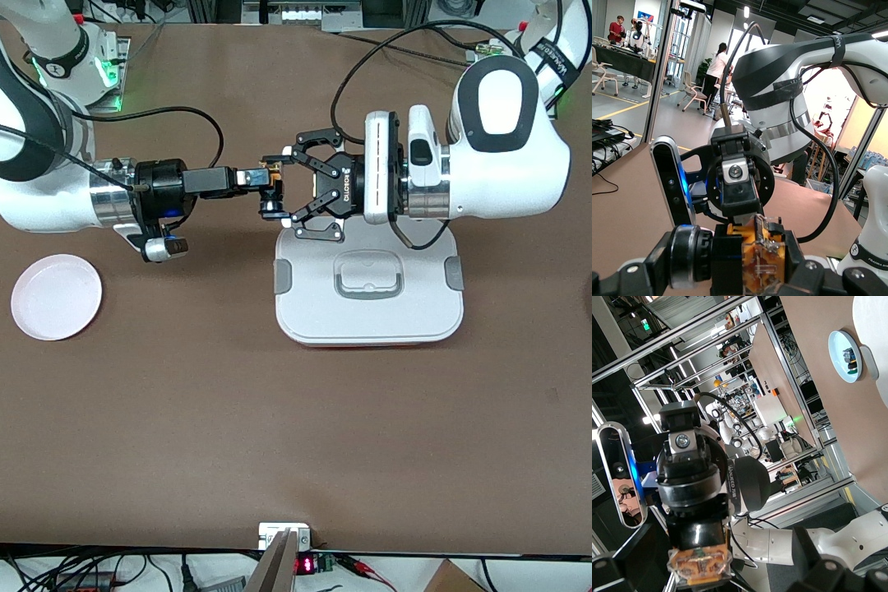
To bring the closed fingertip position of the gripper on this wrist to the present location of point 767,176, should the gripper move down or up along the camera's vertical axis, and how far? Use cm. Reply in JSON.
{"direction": "up", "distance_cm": 3.4}

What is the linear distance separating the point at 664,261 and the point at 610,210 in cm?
76.3

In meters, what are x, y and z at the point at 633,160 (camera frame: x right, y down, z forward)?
(-0.503, 0.060, 1.137)

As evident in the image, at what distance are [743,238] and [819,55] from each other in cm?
33.1

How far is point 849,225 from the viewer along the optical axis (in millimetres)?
1163

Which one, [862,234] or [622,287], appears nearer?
[622,287]

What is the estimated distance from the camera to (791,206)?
1174 millimetres

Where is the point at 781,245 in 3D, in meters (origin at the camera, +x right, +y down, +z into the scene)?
(0.023, 0.053, 0.129)

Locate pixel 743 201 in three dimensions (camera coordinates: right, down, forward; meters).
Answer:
(0.002, 0.035, 0.158)

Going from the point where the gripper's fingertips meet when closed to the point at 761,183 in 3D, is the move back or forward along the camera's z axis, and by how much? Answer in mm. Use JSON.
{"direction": "forward", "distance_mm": 85}

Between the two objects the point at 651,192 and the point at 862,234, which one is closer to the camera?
the point at 862,234

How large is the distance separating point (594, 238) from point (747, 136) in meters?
0.637

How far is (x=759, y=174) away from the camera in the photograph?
247mm

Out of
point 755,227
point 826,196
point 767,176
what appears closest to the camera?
point 755,227

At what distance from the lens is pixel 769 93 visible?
0.353 m

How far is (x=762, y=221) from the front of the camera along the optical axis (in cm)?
14.2

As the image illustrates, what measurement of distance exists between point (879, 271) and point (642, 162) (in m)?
1.047

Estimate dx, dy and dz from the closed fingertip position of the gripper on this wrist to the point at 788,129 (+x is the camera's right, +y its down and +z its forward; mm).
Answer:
(82, -92, 203)

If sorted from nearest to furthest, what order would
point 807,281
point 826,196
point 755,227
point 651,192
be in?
point 807,281, point 755,227, point 651,192, point 826,196

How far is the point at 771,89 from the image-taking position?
0.351 metres

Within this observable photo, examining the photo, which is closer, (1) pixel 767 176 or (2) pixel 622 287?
(2) pixel 622 287

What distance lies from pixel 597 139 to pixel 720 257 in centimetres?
122.7

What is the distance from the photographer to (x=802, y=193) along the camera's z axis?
1.366m

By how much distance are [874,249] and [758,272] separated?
0.772 meters

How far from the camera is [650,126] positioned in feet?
4.633

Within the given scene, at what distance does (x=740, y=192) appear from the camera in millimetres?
169

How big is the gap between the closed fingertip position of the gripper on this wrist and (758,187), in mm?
91
